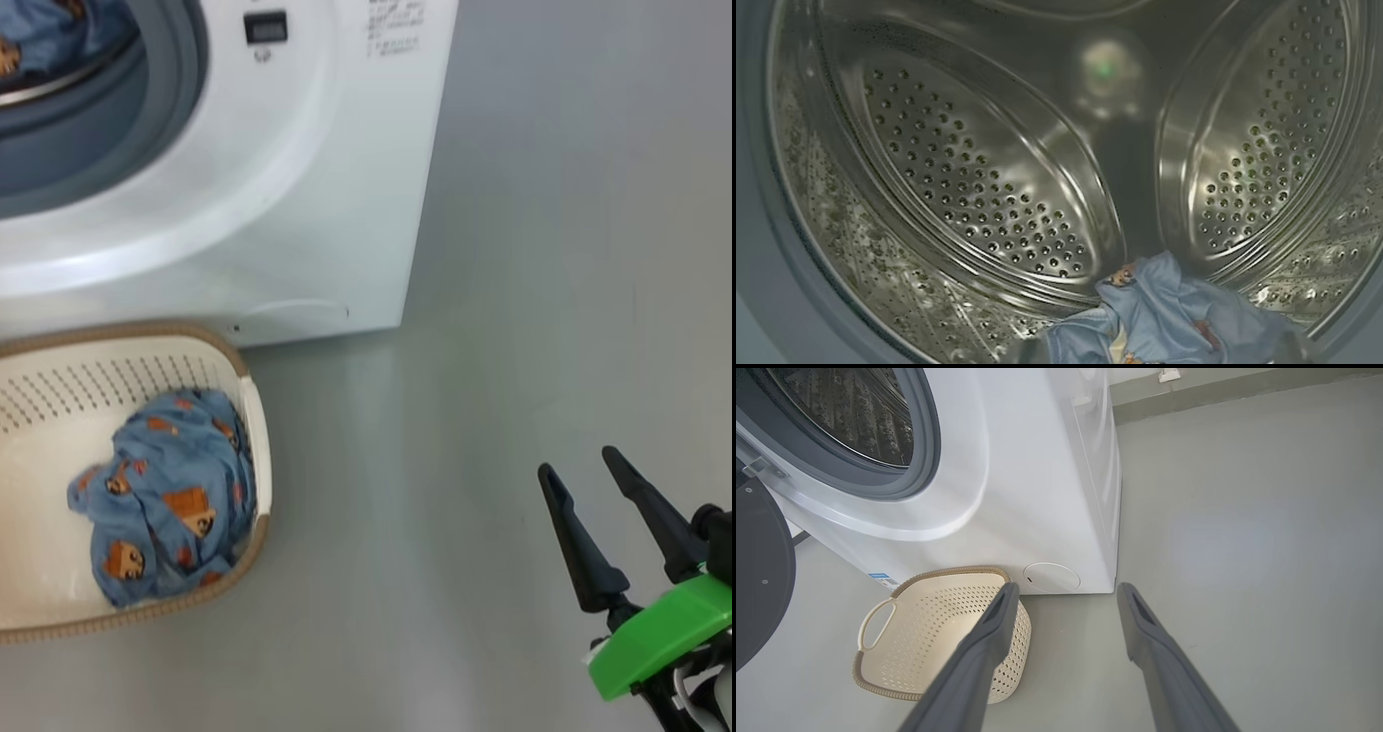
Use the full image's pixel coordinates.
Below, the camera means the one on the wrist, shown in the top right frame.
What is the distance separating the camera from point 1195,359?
352 mm

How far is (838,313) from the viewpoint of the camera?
0.972ft

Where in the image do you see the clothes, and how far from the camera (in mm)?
(1178, 311), 380 mm

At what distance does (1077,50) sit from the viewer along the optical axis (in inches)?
18.49

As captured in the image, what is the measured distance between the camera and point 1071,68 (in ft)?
1.564

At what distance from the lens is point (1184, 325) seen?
1.214ft

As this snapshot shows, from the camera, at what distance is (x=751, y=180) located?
9.77 inches

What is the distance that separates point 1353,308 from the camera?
263mm

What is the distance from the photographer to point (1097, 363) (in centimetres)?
37.7
